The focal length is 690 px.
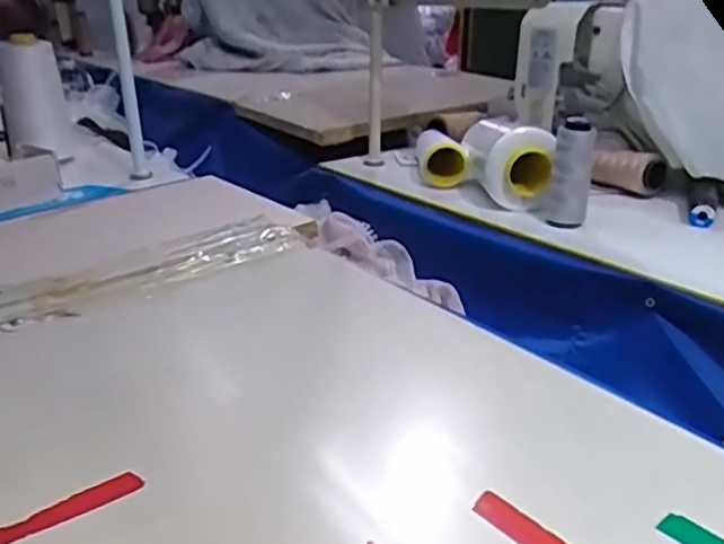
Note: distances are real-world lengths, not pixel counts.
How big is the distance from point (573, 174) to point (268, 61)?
923mm

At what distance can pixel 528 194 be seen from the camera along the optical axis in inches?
30.83

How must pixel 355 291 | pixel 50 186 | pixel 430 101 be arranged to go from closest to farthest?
pixel 355 291
pixel 50 186
pixel 430 101

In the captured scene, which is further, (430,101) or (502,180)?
(430,101)

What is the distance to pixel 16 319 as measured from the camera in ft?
1.794

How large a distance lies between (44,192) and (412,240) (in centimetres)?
43.6

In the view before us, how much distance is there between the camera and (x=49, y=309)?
560 millimetres

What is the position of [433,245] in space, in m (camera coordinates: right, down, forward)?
(0.082, -0.030, 0.797)

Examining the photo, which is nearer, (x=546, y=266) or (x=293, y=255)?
(x=293, y=255)

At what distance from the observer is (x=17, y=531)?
1.148 feet

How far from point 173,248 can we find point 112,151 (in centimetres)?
43.7

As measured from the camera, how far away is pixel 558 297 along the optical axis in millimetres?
743

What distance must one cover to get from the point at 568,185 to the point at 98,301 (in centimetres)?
47.1

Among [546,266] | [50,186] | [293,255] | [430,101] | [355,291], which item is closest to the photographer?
[355,291]

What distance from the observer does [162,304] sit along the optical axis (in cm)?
58.1

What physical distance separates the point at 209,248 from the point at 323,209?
11.11 inches

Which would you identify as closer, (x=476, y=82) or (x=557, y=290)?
(x=557, y=290)

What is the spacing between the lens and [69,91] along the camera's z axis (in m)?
1.481

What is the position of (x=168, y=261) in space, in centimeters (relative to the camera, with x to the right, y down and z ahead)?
(-17.8, -1.0, 63.7)

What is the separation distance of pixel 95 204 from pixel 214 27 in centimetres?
103.7

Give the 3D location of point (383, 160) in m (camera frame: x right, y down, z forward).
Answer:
(0.031, -0.157, 0.983)

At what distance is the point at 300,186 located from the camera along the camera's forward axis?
1013 mm

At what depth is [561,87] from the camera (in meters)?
0.929
